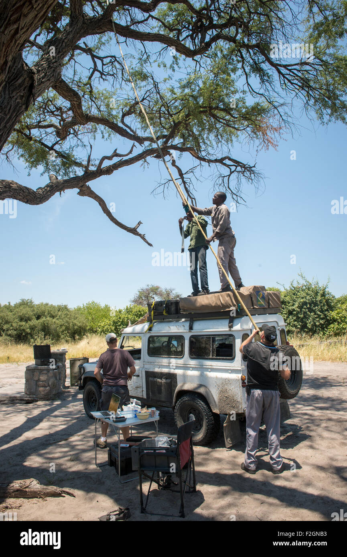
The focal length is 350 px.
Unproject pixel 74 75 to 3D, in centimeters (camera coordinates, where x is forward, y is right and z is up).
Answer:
(1035, -289, 596)

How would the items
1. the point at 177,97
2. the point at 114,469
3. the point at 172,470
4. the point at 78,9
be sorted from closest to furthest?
the point at 172,470, the point at 114,469, the point at 78,9, the point at 177,97

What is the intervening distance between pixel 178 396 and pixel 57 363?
6.37m

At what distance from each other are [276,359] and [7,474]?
409cm

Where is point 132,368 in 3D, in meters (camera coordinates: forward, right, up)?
(5.94, -0.69, -1.52)

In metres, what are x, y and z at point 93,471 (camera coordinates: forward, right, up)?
(5.00, -1.14, -2.74)

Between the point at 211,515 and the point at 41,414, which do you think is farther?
the point at 41,414

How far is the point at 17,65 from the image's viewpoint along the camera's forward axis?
4168mm

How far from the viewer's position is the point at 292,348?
5516 mm

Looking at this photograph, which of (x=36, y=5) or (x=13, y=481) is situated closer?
(x=36, y=5)

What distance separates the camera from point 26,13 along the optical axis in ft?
10.5

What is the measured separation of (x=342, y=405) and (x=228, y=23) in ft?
29.9

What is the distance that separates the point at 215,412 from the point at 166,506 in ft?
5.75

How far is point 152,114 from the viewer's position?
33.3ft

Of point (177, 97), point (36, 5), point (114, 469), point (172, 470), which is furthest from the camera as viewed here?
point (177, 97)

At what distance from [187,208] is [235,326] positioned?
115 inches

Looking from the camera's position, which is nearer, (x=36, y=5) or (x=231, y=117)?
(x=36, y=5)

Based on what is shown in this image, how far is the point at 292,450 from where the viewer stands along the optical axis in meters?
5.45

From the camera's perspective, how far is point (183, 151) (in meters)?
10.3

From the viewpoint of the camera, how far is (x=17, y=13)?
316 cm

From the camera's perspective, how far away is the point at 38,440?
21.4ft

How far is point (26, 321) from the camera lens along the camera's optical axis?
29562mm

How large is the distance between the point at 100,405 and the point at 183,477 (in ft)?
7.70
